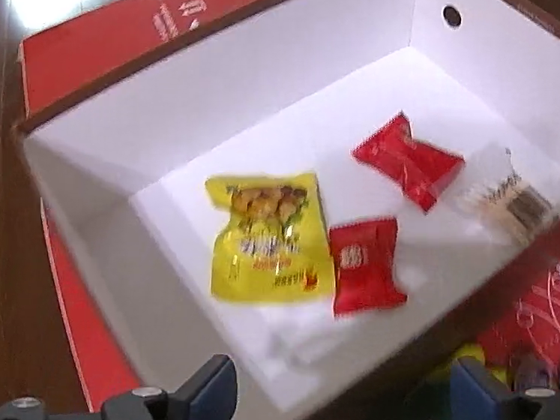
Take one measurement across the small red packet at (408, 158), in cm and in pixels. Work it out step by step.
Physical size ≈ 6.5 cm
Endpoints: (375, 133), (445, 186)
Apparent size = √((445 − 375)² + (186 − 133)²) = 88 px
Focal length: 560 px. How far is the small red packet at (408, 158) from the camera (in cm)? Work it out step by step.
Distance = focal length × physical size ÷ apparent size = 560 × 6.5 ÷ 88 = 41.4 cm
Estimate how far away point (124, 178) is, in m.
0.38
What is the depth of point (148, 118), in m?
0.35
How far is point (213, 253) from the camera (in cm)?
35.8
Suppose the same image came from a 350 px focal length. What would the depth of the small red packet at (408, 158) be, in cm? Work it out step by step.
Distance = focal length × physical size ÷ apparent size = 350 × 6.5 ÷ 88 = 25.9 cm
